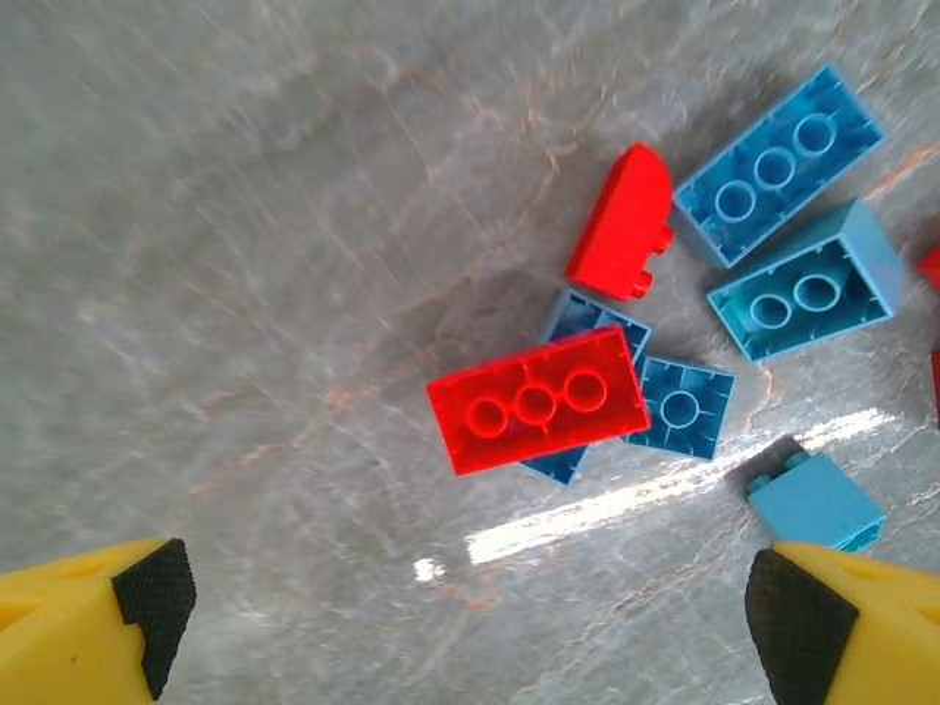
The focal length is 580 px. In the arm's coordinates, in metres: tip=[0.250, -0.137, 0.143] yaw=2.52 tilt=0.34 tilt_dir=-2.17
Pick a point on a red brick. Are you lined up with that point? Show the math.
Red brick: at (535, 400)
Going straight down, the gripper lands at: (475, 430)
Offset right in the image ≈ 0.019 m
Offset up in the image ≈ 0.010 m
Image right, in the arm's axes = (cos(yaw), sin(yaw)) = (cos(2.52), sin(2.52)) = (-0.813, 0.582)
Image up, in the arm's axes = (-sin(yaw), cos(yaw)) = (-0.582, -0.813)
Move = offset right × image right + offset up × image up = 0.019 × (-0.813, 0.582) + 0.010 × (-0.582, -0.813) = (-0.021, 0.003) m
New position = tip + move = (0.250, -0.137) + (-0.021, 0.003) = (0.229, -0.134) m
Length of the move = √((-0.021)² + 0.003²) = 0.021 m
Lined up (within 0.02 m)? 0.021 ≥ 0.02, so no
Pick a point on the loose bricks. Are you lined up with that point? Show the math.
Loose bricks: at (804, 294)
Going straight down, the gripper lands at: (475, 430)
Offset right in the image ≈ 0.111 m
Offset up in the image ≈ 0.040 m
Image right, in the arm's axes = (cos(yaw), sin(yaw)) = (cos(2.52), sin(2.52)) = (-0.813, 0.582)
Image up, in the arm's axes = (-sin(yaw), cos(yaw)) = (-0.582, -0.813)
Move = offset right × image right + offset up × image up = 0.111 × (-0.813, 0.582) + 0.040 × (-0.582, -0.813) = (-0.114, 0.032) m
New position = tip + move = (0.250, -0.137) + (-0.114, 0.032) = (0.136, -0.105) m
Length of the move = √((-0.114)² + 0.032²) = 0.118 m
Lined up (within 0.02 m)? 0.118 ≥ 0.02, so no
